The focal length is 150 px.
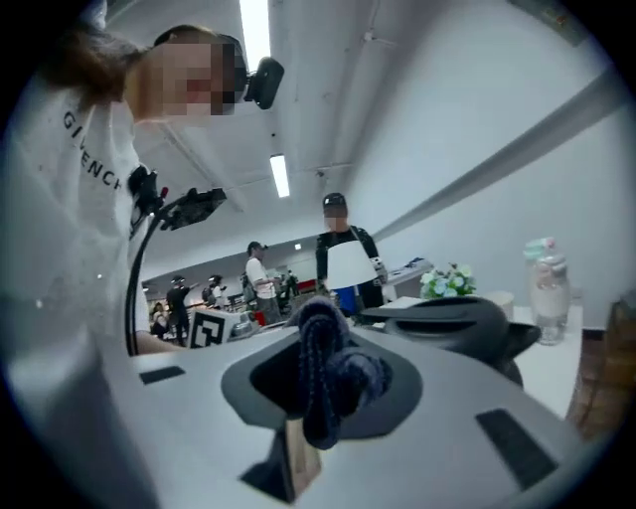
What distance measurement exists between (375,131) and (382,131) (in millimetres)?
168

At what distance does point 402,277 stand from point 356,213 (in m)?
1.950

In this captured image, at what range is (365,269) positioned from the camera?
1.901 feet

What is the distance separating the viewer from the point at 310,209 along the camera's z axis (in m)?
4.147

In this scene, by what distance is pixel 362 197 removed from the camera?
2.789 meters

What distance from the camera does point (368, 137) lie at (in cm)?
201.9

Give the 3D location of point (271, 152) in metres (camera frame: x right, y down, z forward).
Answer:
(-0.925, -1.837, 2.377)

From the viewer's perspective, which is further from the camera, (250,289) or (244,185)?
(244,185)

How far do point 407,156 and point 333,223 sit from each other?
1.448 meters

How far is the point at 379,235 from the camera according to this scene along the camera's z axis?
269.7 centimetres

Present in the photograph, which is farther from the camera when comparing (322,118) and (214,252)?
(214,252)

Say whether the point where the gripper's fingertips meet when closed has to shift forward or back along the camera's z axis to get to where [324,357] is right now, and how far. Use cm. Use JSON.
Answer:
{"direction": "back", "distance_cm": 2.6}

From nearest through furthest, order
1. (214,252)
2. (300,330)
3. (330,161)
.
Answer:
(300,330)
(330,161)
(214,252)

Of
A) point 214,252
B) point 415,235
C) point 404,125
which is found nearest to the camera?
point 404,125

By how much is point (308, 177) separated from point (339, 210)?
273.3 centimetres

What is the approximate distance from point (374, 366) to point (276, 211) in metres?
4.268

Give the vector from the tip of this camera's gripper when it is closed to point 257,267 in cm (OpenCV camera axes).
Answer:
(-83.7, 14.6, 176.4)

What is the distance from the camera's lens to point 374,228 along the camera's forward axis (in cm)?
269.3

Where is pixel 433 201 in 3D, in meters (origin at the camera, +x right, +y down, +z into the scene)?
(1.260, -0.582, 1.421)

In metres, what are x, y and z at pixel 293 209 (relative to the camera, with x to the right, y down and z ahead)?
(-0.798, -1.213, 4.051)

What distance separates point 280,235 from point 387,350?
4113 mm

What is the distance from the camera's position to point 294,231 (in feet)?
13.305

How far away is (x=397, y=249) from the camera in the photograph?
7.601 ft

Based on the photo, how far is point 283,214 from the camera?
3994mm

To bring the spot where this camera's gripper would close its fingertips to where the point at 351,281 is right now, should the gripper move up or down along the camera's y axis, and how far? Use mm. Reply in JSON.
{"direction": "down", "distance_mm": 58}

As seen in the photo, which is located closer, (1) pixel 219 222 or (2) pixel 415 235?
(2) pixel 415 235

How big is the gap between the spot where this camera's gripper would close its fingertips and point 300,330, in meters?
0.020
